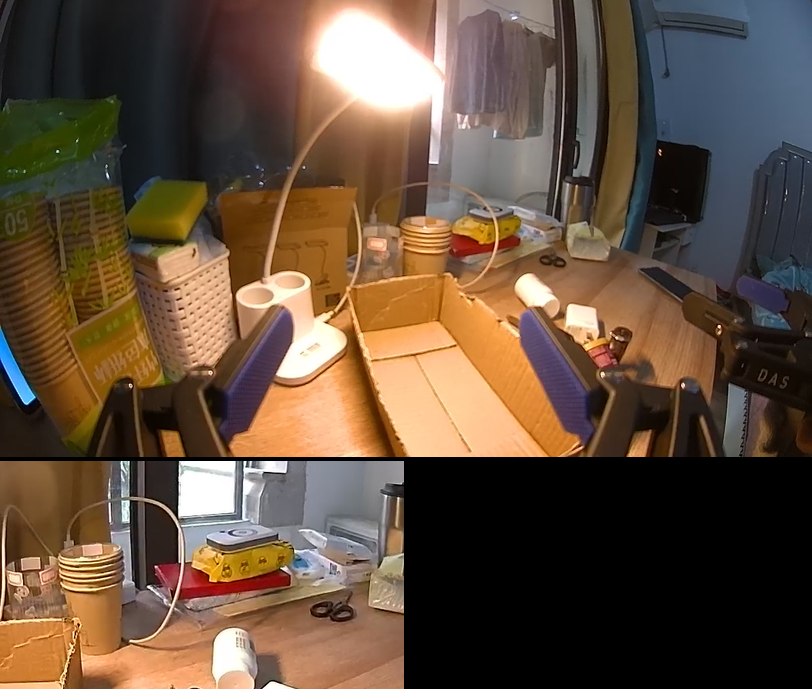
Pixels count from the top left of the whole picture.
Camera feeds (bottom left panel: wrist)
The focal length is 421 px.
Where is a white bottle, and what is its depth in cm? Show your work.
Position in the image: (233, 662)
Edge pixels: (212, 665), (257, 665)
Span in pixels = 257 - 212 = 45 px
Actual span ≈ 4.1 cm
Depth = focal length × actual span / span in pixels = 421 × 4.1 / 45 = 38.4 cm
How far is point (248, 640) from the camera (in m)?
0.415
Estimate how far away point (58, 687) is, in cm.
36.6
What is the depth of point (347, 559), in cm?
66.8
